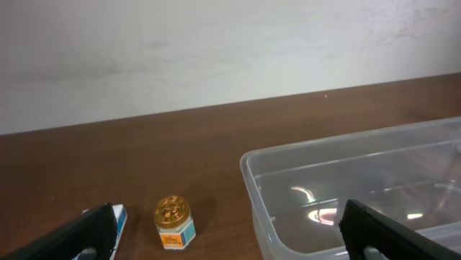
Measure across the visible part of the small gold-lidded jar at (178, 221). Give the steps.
Physical size ≈ 3.7 cm
Endpoints: (157, 227), (191, 218)
Size in pixels = √((191 - 157)² + (227 - 218)²) = 35 px
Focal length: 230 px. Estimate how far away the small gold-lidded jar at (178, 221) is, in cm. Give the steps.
Depth = focal length · physical size / size in pixels = 230 · 3.7 / 35 = 24.3 cm
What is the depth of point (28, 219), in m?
0.324
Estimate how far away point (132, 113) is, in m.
0.598
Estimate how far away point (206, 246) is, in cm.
27.0
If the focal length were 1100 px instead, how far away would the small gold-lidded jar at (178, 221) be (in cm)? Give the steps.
Depth = focal length · physical size / size in pixels = 1100 · 3.7 / 35 = 116.3 cm
